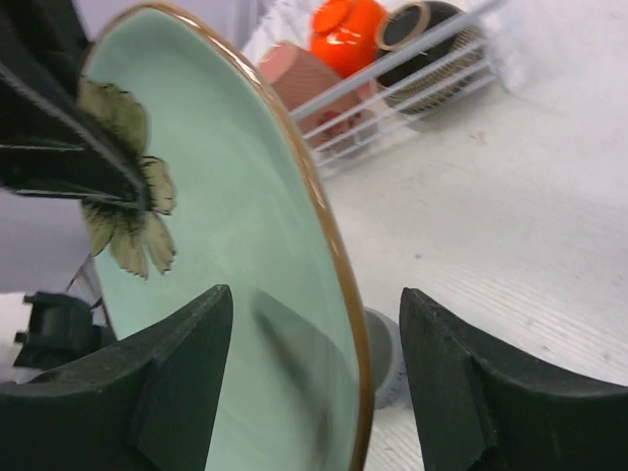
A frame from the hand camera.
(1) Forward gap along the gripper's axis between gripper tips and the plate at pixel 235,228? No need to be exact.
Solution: 2 cm
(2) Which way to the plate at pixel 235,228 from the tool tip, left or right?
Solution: left
